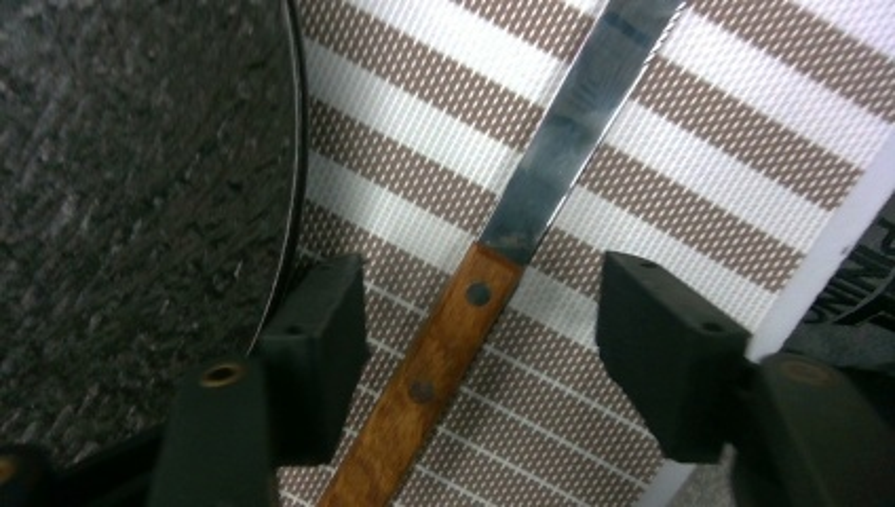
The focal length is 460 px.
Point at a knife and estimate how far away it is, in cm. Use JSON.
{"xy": [632, 26], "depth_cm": 10.2}
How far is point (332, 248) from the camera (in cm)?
12.1
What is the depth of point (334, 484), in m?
0.12
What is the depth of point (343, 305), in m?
0.08
